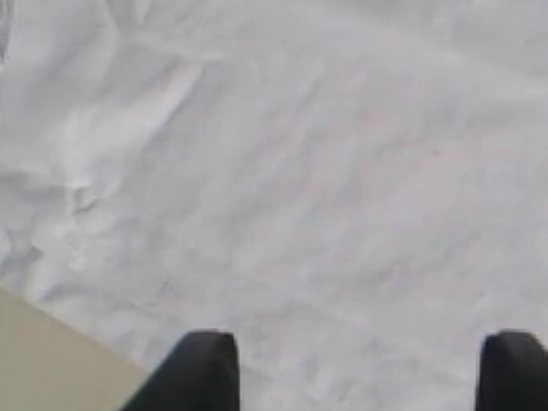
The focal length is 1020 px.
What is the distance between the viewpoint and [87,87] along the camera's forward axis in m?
0.37

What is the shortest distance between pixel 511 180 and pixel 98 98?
0.486ft

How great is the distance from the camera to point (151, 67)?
361 millimetres

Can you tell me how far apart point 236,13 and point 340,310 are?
10.9cm

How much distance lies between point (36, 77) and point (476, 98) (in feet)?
0.52

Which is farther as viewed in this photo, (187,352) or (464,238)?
(464,238)

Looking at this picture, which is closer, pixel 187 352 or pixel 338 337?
pixel 187 352

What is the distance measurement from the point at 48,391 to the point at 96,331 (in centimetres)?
2.6

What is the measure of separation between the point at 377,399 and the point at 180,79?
128 millimetres

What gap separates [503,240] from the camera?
32.2cm

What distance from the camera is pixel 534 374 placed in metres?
0.10

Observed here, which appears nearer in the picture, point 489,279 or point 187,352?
point 187,352

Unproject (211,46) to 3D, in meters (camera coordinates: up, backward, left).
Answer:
(0.056, -0.356, 0.022)

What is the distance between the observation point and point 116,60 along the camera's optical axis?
0.36 metres

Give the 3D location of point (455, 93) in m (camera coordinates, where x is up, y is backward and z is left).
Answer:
(0.037, -0.331, -0.060)

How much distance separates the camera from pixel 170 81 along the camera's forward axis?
359 millimetres

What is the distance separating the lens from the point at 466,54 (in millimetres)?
331

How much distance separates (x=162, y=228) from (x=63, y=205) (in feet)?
0.12

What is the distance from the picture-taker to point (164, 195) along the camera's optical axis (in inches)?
13.97

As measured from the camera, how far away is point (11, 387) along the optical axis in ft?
1.19

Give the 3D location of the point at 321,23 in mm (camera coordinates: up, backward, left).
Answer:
(63, -346, -16)
